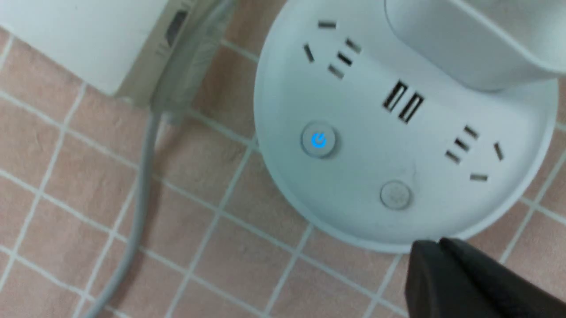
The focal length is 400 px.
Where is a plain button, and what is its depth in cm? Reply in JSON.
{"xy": [396, 194], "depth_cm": 17.9}
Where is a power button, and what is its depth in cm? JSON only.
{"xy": [318, 141], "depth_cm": 17.9}
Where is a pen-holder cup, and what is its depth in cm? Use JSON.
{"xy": [468, 40], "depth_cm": 13.3}
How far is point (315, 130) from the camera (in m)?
0.179
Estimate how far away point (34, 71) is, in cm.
21.8
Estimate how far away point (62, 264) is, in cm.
22.7
